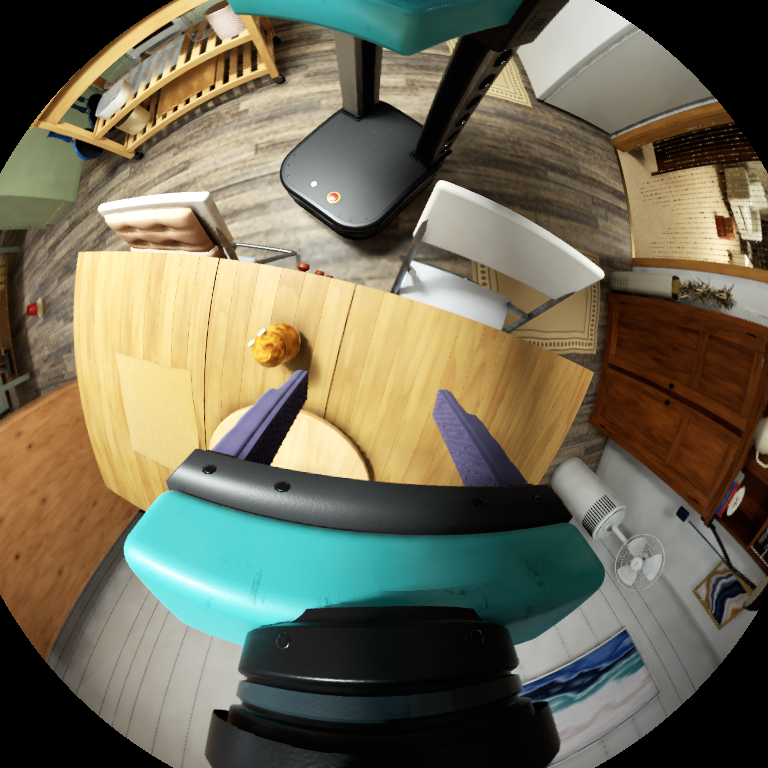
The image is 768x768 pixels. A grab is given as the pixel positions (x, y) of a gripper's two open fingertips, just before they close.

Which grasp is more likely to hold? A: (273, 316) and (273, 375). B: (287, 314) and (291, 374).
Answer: A

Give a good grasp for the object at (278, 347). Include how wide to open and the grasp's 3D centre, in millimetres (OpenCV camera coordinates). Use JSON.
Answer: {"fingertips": [[260, 323], [284, 368]], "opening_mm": 77, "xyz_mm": [-163, -55, 360]}

